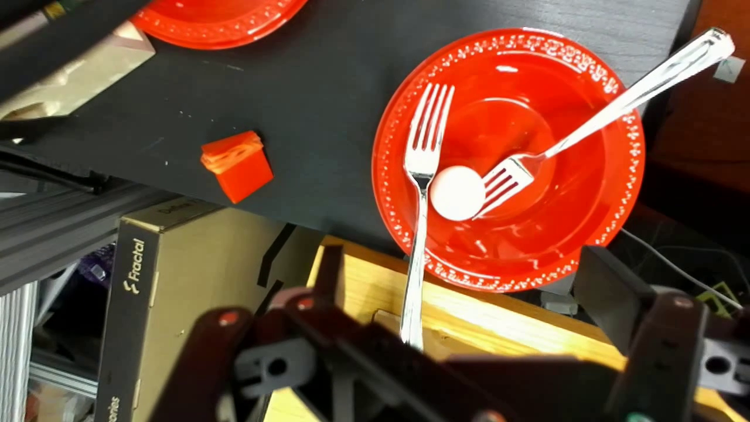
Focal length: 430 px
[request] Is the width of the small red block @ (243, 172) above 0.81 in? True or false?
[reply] true
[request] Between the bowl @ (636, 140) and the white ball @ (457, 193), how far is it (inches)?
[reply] about 4.6 in
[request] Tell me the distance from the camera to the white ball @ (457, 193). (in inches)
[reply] about 12.3 in
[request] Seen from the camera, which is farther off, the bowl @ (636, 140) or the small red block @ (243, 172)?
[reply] the small red block
